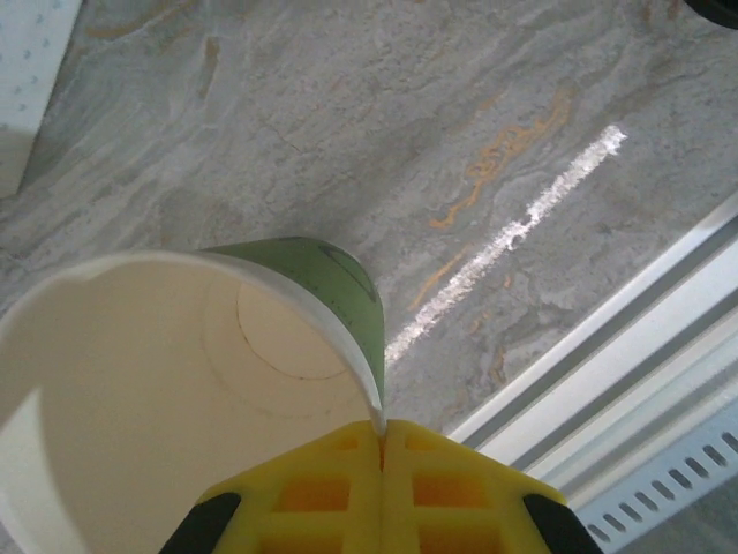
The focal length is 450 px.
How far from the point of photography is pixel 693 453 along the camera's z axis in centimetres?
23.7

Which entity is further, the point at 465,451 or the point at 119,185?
the point at 119,185

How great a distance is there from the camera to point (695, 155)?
18.6cm

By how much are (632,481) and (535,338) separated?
0.107m

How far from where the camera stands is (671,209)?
0.195 metres

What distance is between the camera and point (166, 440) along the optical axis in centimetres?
13.2

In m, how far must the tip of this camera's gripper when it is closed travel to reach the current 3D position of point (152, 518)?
0.070

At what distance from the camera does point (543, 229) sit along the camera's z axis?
200 millimetres

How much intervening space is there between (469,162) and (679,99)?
0.086 m

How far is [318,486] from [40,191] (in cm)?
20.6

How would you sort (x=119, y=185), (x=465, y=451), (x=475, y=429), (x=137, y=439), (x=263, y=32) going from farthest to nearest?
(x=475, y=429), (x=119, y=185), (x=263, y=32), (x=137, y=439), (x=465, y=451)

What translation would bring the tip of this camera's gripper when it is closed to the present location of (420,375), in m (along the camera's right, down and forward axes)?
(0.022, 0.014, 0.134)

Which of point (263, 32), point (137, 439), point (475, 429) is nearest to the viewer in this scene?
point (137, 439)

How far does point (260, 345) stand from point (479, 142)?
0.400 feet

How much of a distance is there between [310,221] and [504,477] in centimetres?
15.3

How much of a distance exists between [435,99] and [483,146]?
0.028 meters

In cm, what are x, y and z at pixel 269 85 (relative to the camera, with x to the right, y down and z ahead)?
(-4.3, -7.8, 18.4)

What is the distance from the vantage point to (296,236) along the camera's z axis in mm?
204

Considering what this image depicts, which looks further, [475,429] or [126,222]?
[475,429]

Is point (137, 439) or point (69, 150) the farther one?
point (69, 150)

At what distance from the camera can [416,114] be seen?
185 millimetres

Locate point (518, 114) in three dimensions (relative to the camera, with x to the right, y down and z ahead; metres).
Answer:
(0.059, -0.066, 0.184)

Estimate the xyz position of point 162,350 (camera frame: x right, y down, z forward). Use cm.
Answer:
(-6.5, 2.2, 13.8)

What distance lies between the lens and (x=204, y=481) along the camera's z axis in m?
0.132

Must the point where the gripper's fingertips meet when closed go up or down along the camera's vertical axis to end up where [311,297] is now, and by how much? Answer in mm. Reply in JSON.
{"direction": "up", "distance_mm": 31}

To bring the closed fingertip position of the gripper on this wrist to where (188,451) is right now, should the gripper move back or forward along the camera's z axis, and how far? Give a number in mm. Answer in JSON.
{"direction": "forward", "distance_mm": 42}

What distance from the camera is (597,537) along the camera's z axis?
25.9cm
